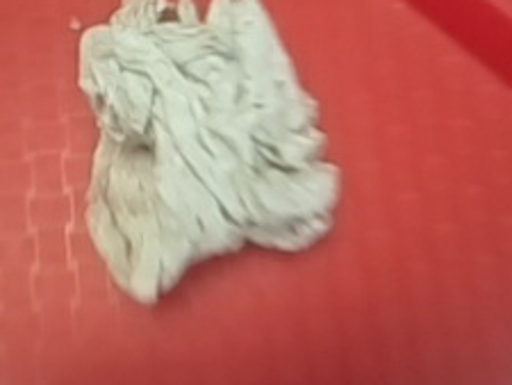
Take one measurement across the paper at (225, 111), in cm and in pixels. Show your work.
True size ~ 4.6 cm
Edge pixels: (94, 157), (301, 85)
Apparent size = sqrt((301 - 94)**2 + (157 - 85)**2) = 219 px
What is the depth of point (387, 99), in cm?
18.2
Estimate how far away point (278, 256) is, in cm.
17.1
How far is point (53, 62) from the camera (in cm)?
17.2
